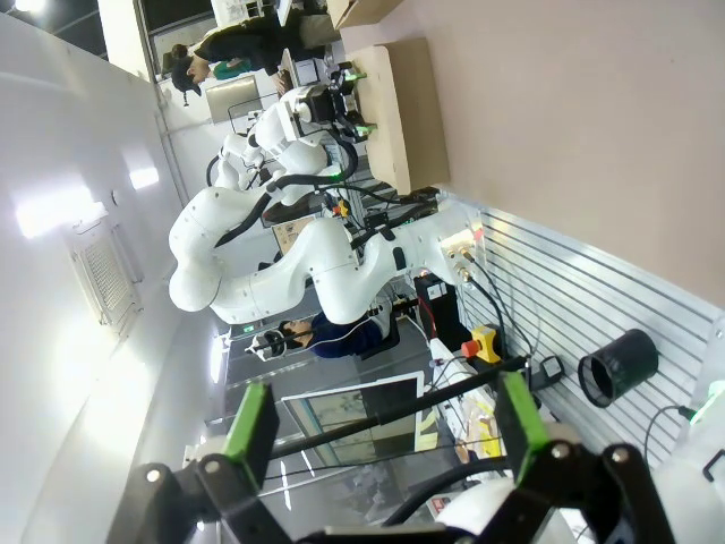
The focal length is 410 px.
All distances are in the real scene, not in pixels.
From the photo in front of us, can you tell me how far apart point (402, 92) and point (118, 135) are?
4.26 meters

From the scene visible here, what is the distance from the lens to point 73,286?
7.258 feet

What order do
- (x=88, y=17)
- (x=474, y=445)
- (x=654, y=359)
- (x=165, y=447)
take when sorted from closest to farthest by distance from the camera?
(x=654, y=359) → (x=474, y=445) → (x=165, y=447) → (x=88, y=17)

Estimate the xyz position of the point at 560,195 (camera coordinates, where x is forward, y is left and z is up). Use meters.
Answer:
(0.391, -0.211, 0.091)

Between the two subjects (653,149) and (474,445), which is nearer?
(653,149)

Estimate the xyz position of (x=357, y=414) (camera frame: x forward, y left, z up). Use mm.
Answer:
(1027, 13, -350)

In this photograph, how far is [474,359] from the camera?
100.4cm

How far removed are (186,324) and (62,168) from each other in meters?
2.32

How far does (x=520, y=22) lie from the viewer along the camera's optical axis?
337mm

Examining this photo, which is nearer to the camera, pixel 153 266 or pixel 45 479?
pixel 45 479

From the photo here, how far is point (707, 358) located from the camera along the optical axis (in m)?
0.36

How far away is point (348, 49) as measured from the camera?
0.95 metres

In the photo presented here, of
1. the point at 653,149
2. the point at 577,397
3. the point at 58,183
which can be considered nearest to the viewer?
the point at 653,149

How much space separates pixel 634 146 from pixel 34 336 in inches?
97.71

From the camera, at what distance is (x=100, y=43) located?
14.865 feet

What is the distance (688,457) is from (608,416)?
38.0cm

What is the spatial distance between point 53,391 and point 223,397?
8.472 feet

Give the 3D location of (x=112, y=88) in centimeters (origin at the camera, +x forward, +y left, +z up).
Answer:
(361.7, 281.6, 216.3)

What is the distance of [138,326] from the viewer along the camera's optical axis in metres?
3.09

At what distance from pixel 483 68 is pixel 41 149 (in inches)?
115.20

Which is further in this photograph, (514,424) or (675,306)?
(675,306)

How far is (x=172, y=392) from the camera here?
10.882 feet

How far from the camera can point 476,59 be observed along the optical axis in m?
0.44
